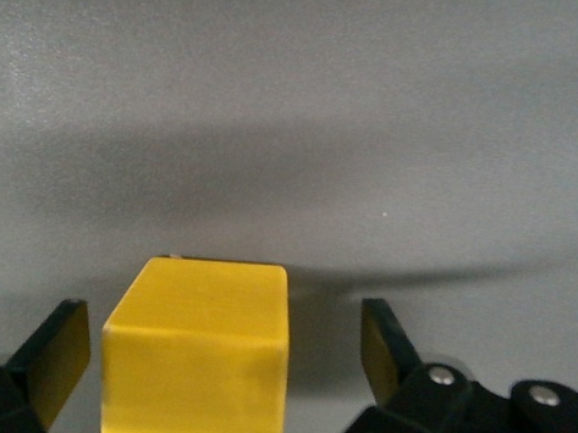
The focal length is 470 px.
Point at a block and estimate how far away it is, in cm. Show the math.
Pixel: (196, 349)
Edges: (102, 348), (289, 348)
Span in the image = 289 − 102 = 187 px
Physical span ≈ 4.8 cm
Distance = focal length × physical span / span in the image = 470 × 4.8 / 187 = 12.1 cm
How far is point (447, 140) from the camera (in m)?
0.159
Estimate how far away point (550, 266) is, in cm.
16.4
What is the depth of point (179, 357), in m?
0.119
